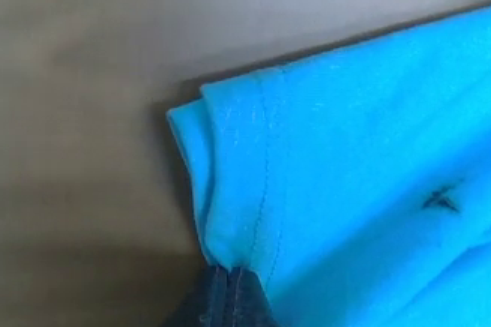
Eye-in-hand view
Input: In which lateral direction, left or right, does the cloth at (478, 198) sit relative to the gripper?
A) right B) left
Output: A
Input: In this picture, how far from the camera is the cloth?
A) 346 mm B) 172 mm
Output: B
